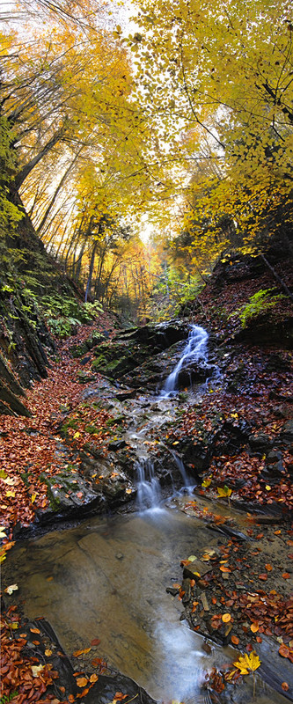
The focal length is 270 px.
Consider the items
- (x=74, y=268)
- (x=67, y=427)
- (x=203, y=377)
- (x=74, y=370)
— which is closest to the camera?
(x=67, y=427)

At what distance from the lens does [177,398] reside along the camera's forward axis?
29.9ft

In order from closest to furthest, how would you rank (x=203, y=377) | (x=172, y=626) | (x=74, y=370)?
(x=172, y=626) → (x=203, y=377) → (x=74, y=370)

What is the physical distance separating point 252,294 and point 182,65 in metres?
7.73

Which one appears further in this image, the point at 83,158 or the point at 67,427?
the point at 83,158

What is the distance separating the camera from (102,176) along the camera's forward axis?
737 centimetres

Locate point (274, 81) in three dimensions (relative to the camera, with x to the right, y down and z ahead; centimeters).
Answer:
(230, -487, 482)

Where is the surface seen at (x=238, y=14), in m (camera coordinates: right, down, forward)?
(1.69, -6.25, 4.95)

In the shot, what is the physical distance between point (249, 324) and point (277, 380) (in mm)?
2543

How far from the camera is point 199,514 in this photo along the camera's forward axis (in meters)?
4.98

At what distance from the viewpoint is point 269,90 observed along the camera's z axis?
4.55 metres

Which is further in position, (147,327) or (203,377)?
(147,327)

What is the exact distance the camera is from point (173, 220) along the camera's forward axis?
764 centimetres

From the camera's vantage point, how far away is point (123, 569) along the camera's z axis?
3.84 m

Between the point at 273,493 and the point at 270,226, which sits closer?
the point at 273,493

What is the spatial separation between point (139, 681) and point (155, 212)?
729 cm

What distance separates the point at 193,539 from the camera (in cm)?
431

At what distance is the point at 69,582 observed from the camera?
3.58m

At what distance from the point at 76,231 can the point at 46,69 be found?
1062cm

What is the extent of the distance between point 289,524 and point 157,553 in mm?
2152

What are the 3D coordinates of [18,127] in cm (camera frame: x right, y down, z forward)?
(-471, -830, 988)

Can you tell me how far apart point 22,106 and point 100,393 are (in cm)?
1025

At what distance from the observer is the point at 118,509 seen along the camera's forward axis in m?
5.30
